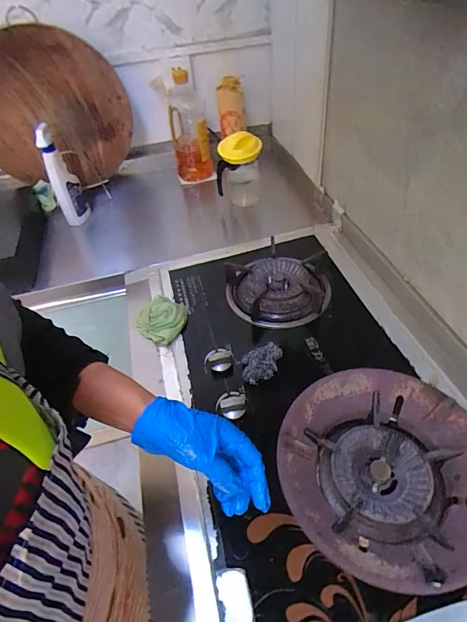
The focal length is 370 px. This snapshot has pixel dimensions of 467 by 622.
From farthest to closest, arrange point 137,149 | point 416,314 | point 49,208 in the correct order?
1. point 137,149
2. point 49,208
3. point 416,314

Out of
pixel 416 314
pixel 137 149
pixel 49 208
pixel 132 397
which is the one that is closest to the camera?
pixel 132 397

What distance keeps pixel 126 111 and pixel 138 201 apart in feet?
0.837

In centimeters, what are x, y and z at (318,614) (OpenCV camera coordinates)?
(9.2, 32.7, 39.9)

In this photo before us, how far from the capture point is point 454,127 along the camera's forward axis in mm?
488

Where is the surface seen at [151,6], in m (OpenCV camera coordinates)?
(-0.212, -0.788, 0.973)

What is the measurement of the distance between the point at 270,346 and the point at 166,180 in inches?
30.58

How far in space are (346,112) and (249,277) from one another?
519 mm

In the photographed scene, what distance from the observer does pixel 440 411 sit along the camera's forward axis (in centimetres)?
47.2

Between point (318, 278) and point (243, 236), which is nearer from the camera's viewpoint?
point (318, 278)

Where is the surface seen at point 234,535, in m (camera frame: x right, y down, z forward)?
(0.002, 0.279, 0.462)

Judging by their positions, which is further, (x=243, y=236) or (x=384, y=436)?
(x=243, y=236)

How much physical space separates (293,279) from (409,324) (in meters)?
0.232

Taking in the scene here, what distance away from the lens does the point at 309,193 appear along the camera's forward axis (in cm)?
102.1

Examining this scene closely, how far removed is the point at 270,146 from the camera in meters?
1.171

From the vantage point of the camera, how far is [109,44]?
1.031 m

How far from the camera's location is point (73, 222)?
1.016 metres

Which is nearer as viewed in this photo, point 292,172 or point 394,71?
point 394,71

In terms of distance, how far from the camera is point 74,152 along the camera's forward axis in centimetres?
103.9

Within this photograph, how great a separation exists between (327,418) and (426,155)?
1.355 feet

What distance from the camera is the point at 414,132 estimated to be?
563 mm

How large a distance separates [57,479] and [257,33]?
1155 millimetres

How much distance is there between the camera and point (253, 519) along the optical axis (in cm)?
47.0
